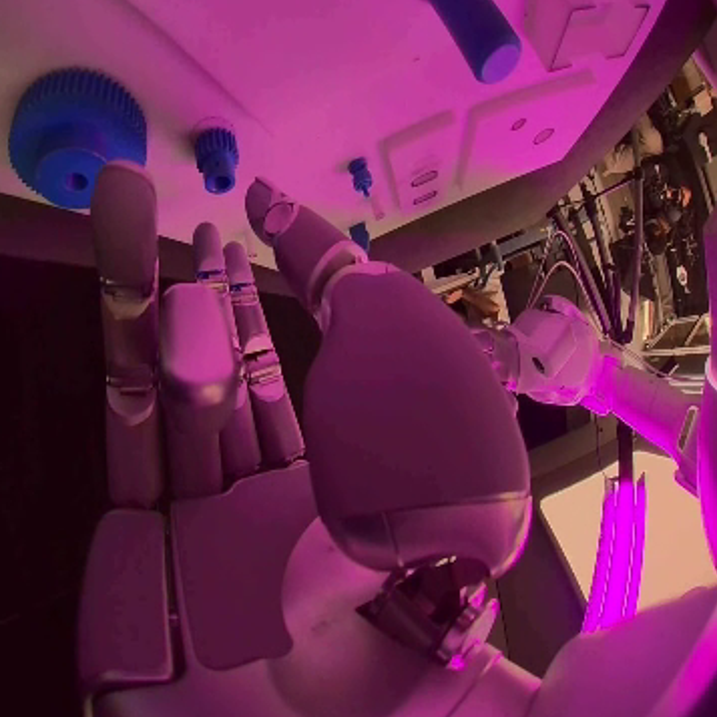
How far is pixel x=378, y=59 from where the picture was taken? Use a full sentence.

Along the camera's viewing axis, pixel x=378, y=59 is 81mm out.

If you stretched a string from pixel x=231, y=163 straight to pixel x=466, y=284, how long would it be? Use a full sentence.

A string stretched from pixel x=231, y=163 to pixel x=466, y=284 would measure 1696mm.

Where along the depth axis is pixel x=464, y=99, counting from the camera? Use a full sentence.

The camera sees pixel x=464, y=99 at a depth of 131mm.

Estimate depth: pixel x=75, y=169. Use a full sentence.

The photo places pixel x=75, y=169 at a depth of 50mm.

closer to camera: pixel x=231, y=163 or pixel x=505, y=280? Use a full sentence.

Of the two, pixel x=231, y=163 and pixel x=505, y=280, the one nearest the camera is pixel x=231, y=163.

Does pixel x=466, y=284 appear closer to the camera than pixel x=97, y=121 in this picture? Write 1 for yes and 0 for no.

0

